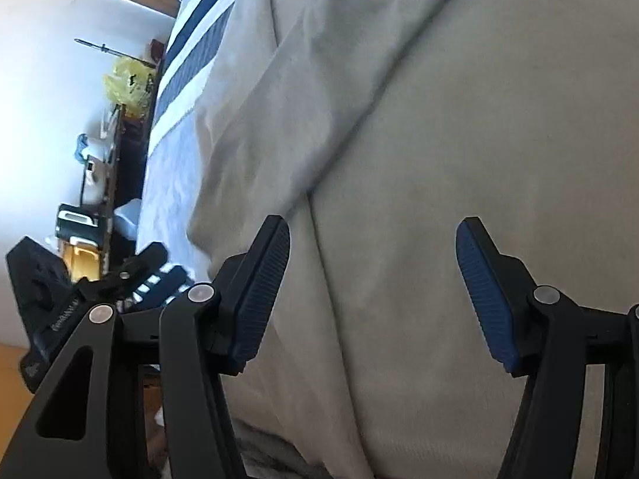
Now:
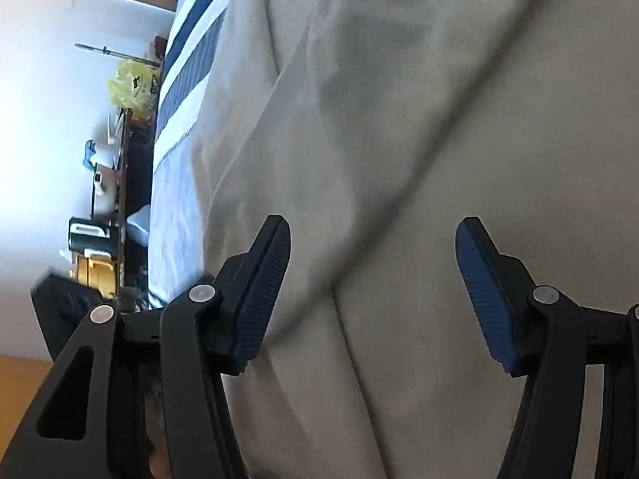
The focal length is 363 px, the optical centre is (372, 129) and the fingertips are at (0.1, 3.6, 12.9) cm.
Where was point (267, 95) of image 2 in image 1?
[267, 64]
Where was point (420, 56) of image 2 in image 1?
[382, 20]
